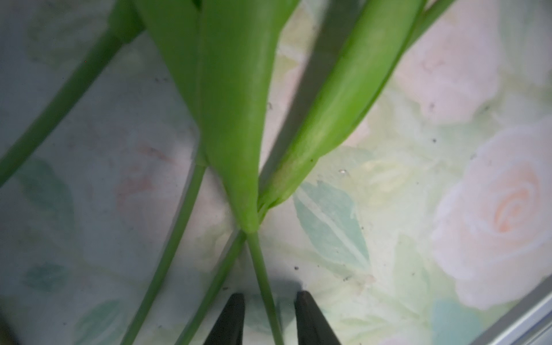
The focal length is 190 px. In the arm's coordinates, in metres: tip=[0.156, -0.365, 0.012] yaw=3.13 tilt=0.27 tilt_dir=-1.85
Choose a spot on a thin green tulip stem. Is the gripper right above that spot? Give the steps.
Thin green tulip stem: pixel (108, 44)
Going straight down, the gripper lands at: (270, 292)
Gap right in the picture ~ -0.057 m
Gap up in the picture ~ 0.100 m
Picture right, in the arm's axes = (cos(yaw), sin(yaw)) = (cos(3.13), sin(3.13)) = (-1.000, 0.012)
Picture up, in the arm's axes = (-sin(yaw), cos(yaw)) = (-0.012, -1.000)
Move = gap right * picture right + gap up * picture up = -0.057 * (-1.000, 0.012) + 0.100 * (-0.012, -1.000) = (0.056, -0.101) m
Goal = tip + move = (0.156, -0.365) + (0.056, -0.101) = (0.212, -0.466) m
Distance to move = sqrt(0.056**2 + (-0.101)**2) = 0.115 m
Lined up (within 0.02 m)? 0.115 >= 0.02, so no
